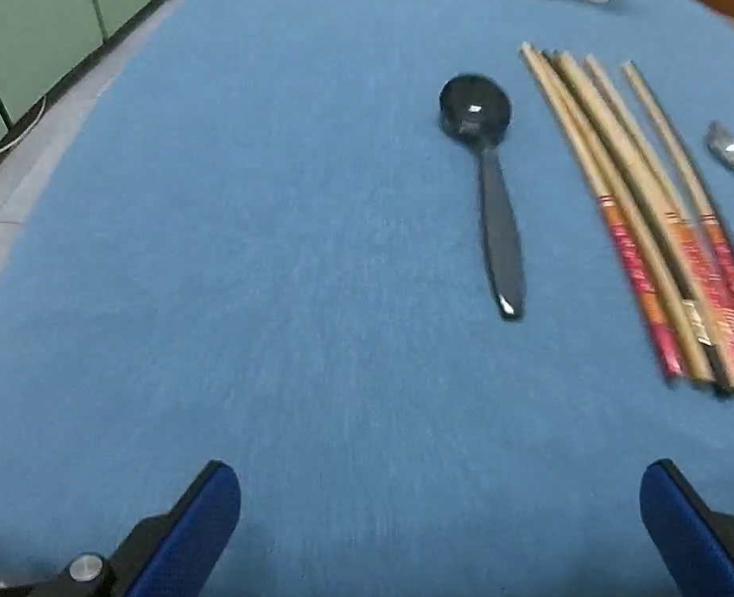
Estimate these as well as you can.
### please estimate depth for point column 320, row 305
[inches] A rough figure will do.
7in

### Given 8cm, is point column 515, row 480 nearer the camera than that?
no

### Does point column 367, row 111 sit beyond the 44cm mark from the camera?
no

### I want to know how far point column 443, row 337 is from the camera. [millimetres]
166mm

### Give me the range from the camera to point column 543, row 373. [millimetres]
157mm

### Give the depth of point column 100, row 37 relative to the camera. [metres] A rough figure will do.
1.35m

